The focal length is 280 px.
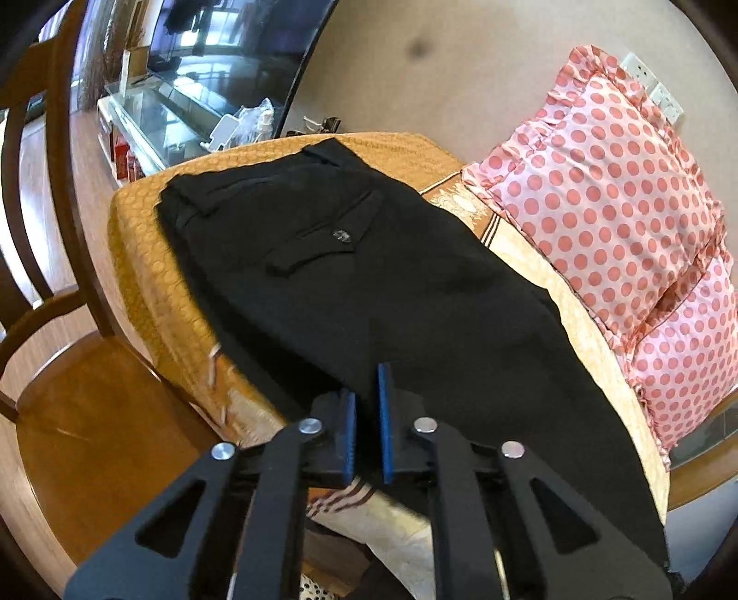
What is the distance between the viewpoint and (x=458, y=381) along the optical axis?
6.30 inches

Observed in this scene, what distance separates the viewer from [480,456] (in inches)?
2.57

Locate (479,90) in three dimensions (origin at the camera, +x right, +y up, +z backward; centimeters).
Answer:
(23.8, 45.0, -44.5)

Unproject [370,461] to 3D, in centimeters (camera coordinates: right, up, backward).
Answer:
(0.1, -7.1, -11.2)

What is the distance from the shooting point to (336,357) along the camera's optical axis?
0.392 ft

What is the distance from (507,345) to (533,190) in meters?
0.342

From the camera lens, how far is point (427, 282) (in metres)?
0.195

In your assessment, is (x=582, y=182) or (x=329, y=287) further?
(x=582, y=182)

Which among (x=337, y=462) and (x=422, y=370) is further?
(x=422, y=370)

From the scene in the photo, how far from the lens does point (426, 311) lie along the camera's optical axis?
18.0 centimetres

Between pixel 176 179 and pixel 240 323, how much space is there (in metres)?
0.118

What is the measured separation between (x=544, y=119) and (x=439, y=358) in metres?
0.540

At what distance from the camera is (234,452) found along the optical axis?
0.202 ft

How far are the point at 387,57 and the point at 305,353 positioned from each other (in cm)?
71.7

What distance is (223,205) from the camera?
0.475 ft

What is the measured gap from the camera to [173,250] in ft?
0.464

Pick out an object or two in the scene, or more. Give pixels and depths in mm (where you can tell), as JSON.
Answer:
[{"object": "wooden chair", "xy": [69, 369]}, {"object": "black pants", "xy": [369, 277], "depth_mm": 174}, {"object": "yellow patterned cloth", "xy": [152, 259], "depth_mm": 136}]

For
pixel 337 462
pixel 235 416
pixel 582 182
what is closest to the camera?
pixel 337 462
